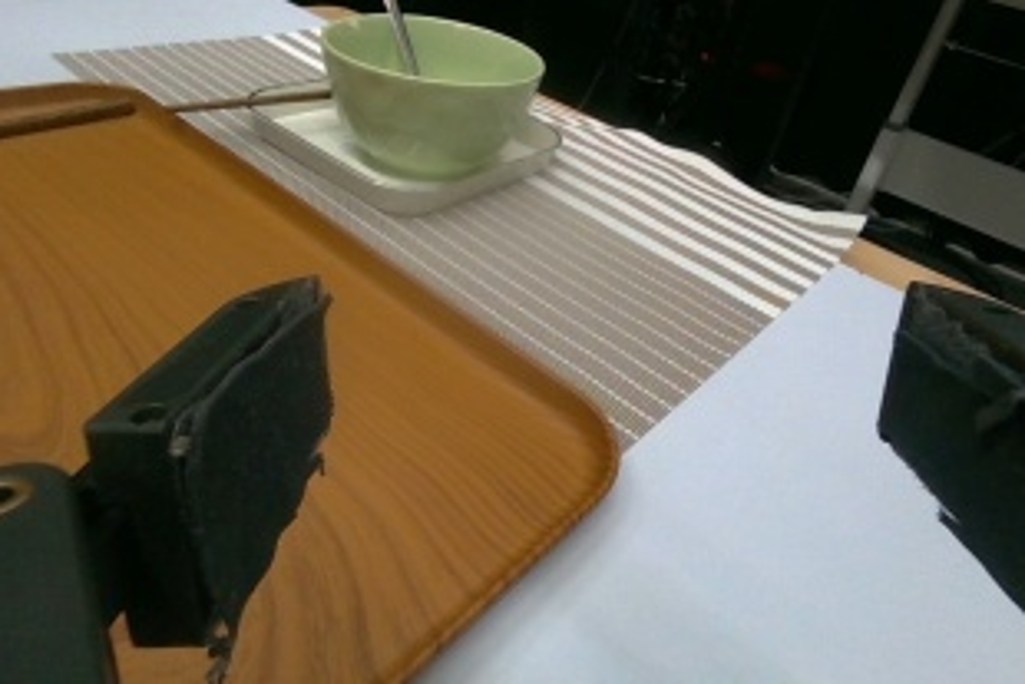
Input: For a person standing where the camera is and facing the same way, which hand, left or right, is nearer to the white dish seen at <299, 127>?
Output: Left
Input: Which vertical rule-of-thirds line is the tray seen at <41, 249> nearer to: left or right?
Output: Left
